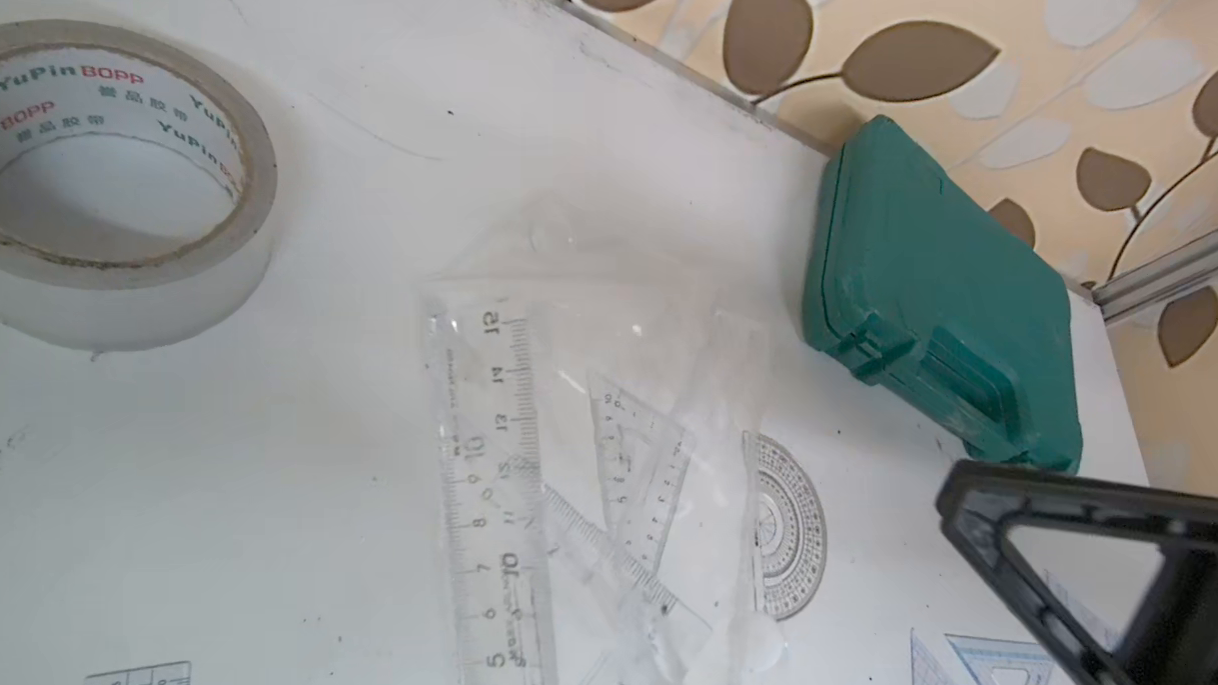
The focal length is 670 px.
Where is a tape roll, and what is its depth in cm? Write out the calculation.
Location: (29, 111)
Opposite edges: (64, 345), (93, 23)
Span in the image = √((93 − 64)² + (345 − 23)²) = 323 px
Actual span ≈ 10.5 cm
Distance from the camera = focal length × actual span ÷ span in the image = 670 × 10.5 ÷ 323 = 21.8 cm
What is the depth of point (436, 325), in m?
0.31
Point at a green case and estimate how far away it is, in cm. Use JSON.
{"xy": [935, 303], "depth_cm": 45.7}
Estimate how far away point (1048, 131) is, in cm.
58.2
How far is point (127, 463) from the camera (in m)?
0.23
